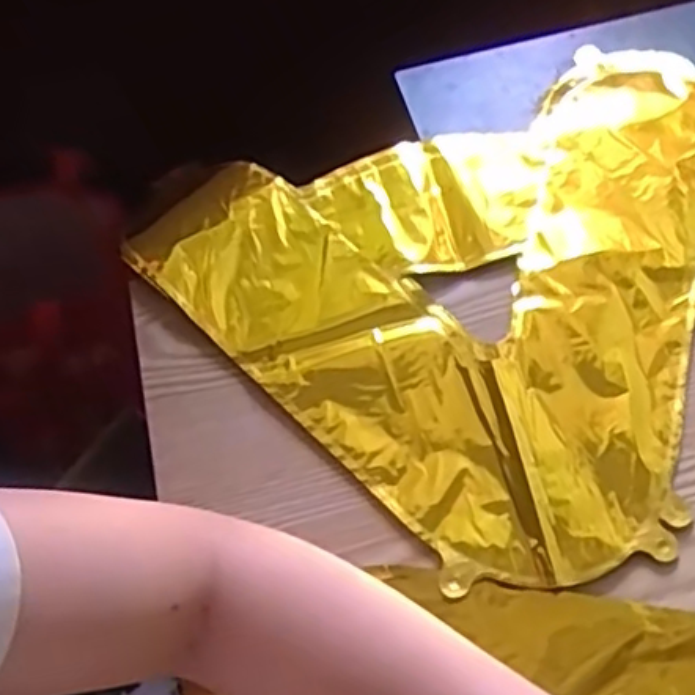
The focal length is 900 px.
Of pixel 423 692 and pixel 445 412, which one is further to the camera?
pixel 445 412

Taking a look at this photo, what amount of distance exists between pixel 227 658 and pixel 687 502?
0.797ft

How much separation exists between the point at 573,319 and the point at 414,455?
0.12m

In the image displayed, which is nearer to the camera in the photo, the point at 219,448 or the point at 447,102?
the point at 219,448

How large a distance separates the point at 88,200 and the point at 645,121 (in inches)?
30.22

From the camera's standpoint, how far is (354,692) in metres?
0.37

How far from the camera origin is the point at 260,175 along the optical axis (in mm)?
592

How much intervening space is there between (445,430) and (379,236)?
0.14 meters

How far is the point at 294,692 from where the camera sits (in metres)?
0.39

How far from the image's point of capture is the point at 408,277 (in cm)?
54.2

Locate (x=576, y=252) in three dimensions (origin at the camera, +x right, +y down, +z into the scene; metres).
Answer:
(0.141, -0.059, 0.545)

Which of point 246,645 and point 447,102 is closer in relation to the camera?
point 246,645

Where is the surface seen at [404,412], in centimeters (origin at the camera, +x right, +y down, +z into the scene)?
(3.2, 3.6, 49.9)

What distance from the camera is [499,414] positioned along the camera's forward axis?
0.49 m

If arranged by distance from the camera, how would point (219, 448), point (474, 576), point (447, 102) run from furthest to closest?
1. point (447, 102)
2. point (219, 448)
3. point (474, 576)

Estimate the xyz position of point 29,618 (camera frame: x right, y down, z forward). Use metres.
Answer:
(-0.114, 0.098, 0.337)

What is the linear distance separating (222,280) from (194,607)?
0.23 m

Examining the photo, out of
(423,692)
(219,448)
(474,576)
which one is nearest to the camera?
(423,692)

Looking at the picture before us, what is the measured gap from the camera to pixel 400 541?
468 millimetres

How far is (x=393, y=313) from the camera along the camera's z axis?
1.747ft

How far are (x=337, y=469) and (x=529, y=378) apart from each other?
119 millimetres

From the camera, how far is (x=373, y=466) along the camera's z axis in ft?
1.60

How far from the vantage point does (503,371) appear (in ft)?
1.66
